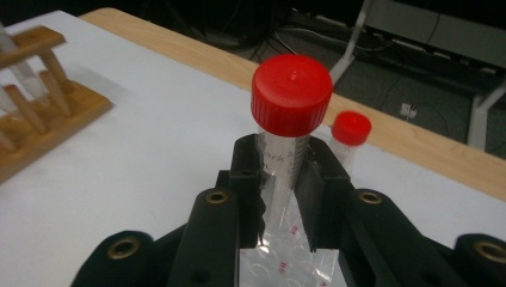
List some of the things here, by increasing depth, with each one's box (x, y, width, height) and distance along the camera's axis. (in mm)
clear test tube: [252, 55, 81, 175], 62 mm
clear test tube: [329, 111, 42, 64], 145 mm
wooden test tube rack: [0, 26, 112, 157], 297 mm

